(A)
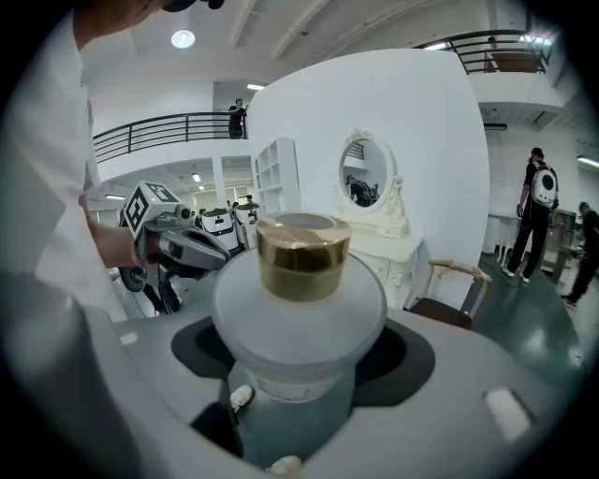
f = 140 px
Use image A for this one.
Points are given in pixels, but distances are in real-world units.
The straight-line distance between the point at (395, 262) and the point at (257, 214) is 9 ft.
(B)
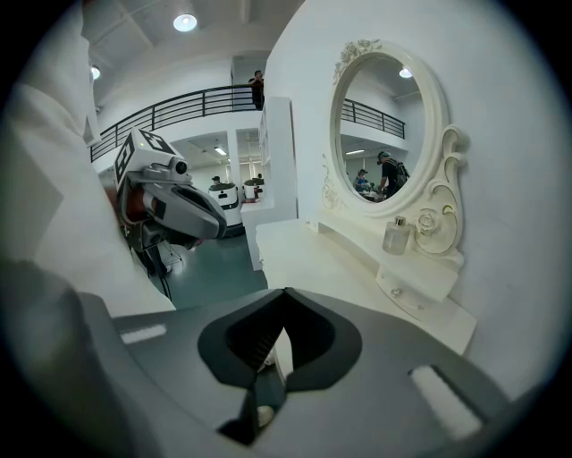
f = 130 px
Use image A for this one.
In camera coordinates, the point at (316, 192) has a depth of 6 ft.
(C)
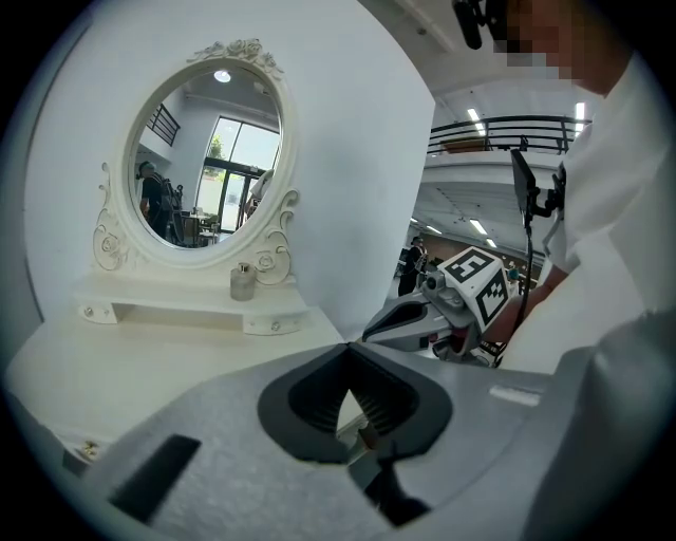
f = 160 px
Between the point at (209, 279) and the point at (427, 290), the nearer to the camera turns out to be the point at (427, 290).
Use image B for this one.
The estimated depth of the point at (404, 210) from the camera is 1 ft.
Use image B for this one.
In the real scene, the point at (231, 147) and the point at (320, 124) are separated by 11 ft, point to point.
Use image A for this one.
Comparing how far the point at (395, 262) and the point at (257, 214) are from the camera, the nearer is the point at (395, 262).
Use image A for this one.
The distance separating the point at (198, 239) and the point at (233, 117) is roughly 17 ft.
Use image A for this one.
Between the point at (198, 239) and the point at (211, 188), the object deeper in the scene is the point at (211, 188).
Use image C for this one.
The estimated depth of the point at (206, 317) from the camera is 1 ft.
